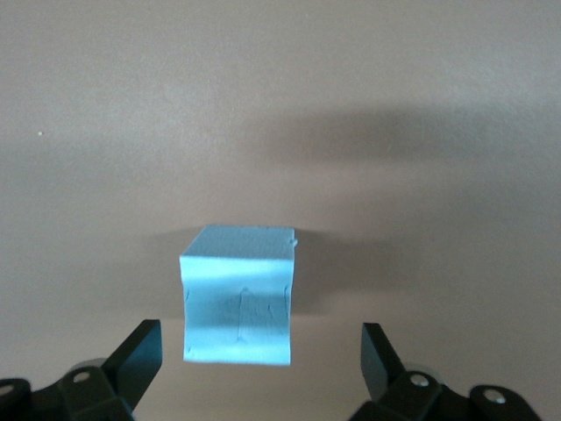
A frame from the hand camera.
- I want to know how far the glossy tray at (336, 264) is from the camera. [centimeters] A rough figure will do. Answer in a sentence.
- I can't find the glossy tray in this picture.
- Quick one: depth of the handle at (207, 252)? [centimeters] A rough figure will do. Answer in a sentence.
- I can't see the handle here.
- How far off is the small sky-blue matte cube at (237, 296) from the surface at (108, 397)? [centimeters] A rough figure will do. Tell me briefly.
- Close to 8 centimeters.
